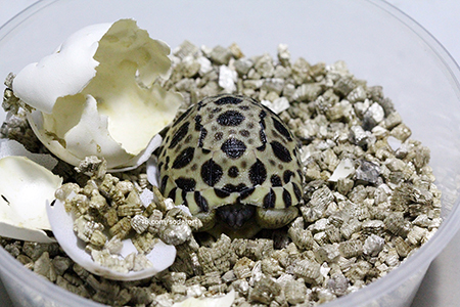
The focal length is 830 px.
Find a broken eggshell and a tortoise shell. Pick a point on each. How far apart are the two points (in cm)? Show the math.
Broken eggshell: pixel (100, 95), depth ≈ 22.0 cm
Tortoise shell: pixel (230, 157), depth ≈ 20.6 cm
Offset in the image plane ≈ 3.8 cm
Depth offset = 22.0 − 20.6 = 1.4 cm
Straight-line distance = √(offset in the image plane² + depth offset²) = √(3.8² + 1.4²) = 4.0 cm
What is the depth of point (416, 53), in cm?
24.0
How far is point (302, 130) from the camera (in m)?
0.24
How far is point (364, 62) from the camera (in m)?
0.26
